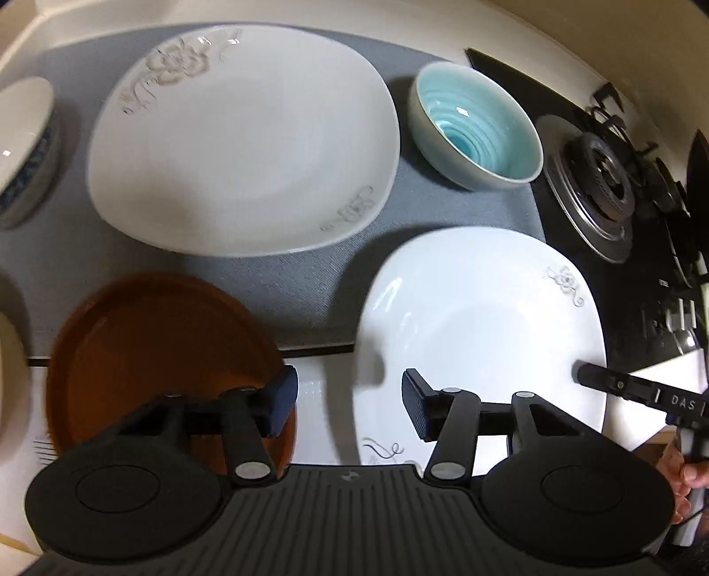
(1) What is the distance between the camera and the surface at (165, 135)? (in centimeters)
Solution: 19.4 centimeters
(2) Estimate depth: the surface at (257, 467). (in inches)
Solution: 2.5 inches
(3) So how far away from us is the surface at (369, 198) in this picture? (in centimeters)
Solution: 21.3 centimeters
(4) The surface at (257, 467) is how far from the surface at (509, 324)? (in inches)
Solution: 8.8 inches
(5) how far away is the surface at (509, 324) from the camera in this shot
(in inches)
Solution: 9.3 inches
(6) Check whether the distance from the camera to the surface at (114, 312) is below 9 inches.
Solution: yep
